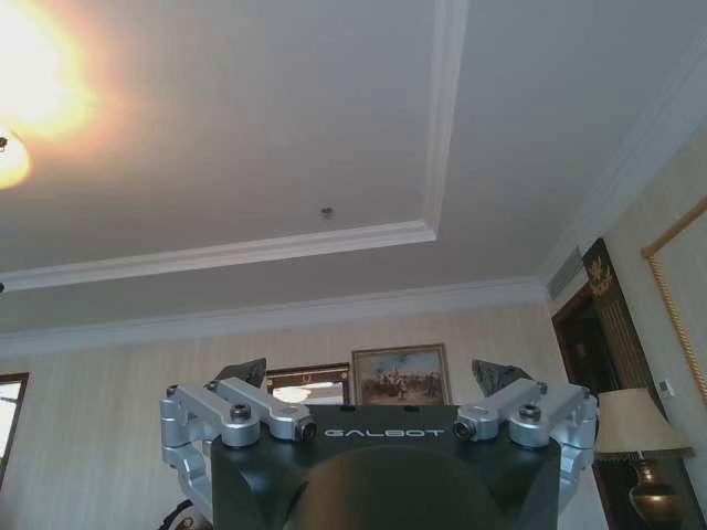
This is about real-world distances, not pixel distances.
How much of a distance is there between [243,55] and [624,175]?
81.66 inches

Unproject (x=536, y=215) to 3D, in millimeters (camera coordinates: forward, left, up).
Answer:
(2903, -1261, 356)

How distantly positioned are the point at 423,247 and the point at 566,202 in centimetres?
99.0

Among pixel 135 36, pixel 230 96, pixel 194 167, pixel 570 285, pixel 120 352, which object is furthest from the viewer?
pixel 120 352

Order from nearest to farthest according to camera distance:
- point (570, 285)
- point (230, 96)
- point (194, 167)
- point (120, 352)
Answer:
point (230, 96), point (194, 167), point (570, 285), point (120, 352)

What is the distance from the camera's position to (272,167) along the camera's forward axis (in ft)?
7.99

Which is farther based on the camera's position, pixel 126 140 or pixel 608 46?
pixel 126 140

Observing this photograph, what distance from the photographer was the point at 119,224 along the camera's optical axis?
285.6 centimetres

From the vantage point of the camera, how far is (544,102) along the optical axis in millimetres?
1966

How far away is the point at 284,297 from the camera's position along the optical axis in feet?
12.82

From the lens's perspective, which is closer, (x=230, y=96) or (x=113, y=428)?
(x=230, y=96)

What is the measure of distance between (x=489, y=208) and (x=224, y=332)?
8.677 ft

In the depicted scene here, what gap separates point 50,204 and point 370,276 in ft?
7.52

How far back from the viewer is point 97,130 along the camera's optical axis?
6.845ft

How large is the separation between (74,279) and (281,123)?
2290 millimetres

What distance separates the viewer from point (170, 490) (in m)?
3.56

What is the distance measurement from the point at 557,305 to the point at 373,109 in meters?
2.48

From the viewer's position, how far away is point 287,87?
1.93 m

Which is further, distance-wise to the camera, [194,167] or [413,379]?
[413,379]

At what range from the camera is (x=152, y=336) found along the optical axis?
4.16 meters

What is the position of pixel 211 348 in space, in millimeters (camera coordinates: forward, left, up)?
(4035, 1283, -746)

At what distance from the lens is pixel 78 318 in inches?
157.97

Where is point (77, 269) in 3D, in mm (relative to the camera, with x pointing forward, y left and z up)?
(3338, 2108, -10)
